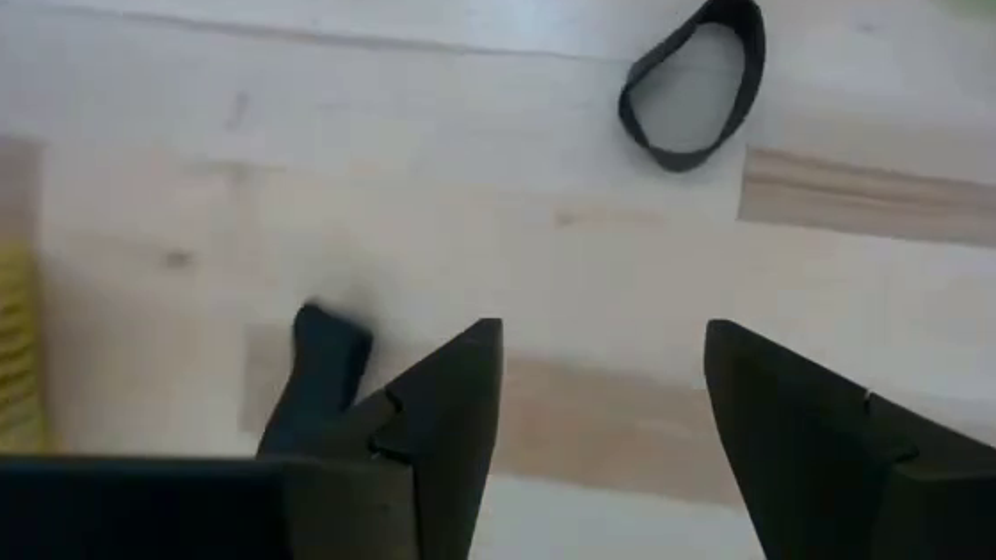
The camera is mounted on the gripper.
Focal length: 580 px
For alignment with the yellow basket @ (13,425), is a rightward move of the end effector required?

no

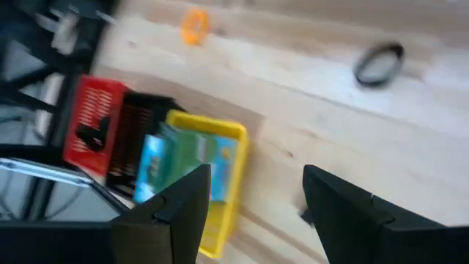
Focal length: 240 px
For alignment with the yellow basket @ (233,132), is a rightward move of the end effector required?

no

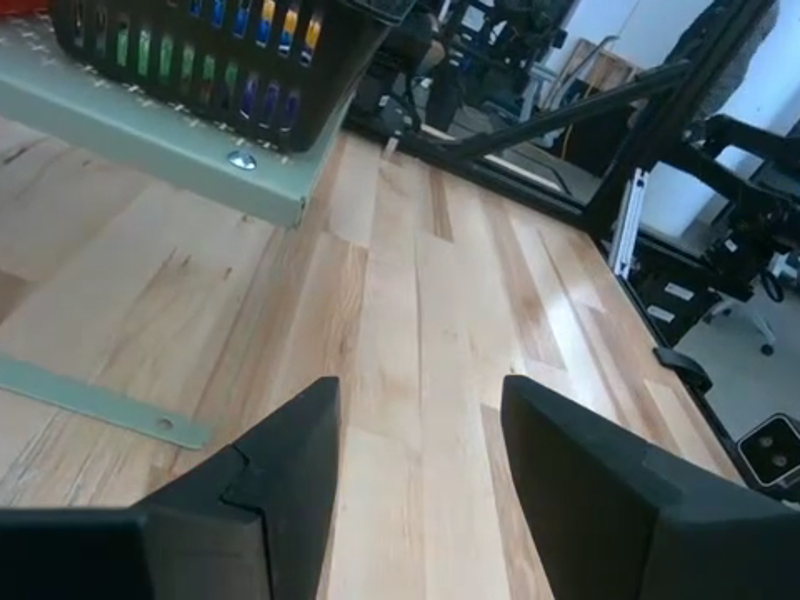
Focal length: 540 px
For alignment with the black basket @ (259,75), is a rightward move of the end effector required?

no

